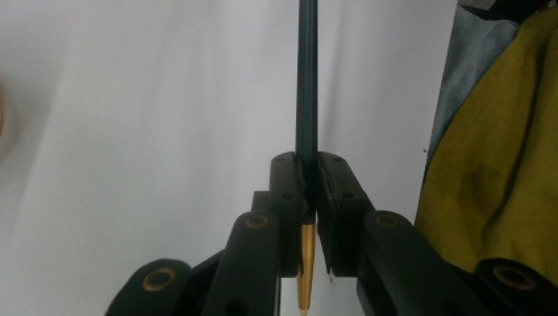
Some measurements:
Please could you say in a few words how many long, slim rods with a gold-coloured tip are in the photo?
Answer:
Just one
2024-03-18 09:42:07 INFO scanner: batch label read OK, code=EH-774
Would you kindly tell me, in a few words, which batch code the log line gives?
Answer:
EH-774
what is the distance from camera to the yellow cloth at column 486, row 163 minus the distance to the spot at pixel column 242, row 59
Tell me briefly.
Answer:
Around 4.1 cm deeper.
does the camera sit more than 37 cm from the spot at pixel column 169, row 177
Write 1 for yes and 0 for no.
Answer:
0
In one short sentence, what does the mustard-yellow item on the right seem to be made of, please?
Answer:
It seems to be made of fabric.
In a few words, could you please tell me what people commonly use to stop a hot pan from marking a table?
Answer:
A trivet
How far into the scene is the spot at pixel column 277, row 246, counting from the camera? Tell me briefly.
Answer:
Looks like 6.1 cm.
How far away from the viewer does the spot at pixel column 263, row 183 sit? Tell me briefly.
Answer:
Roughly 18.3 cm from the viewpoint.
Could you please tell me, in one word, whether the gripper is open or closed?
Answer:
Closed
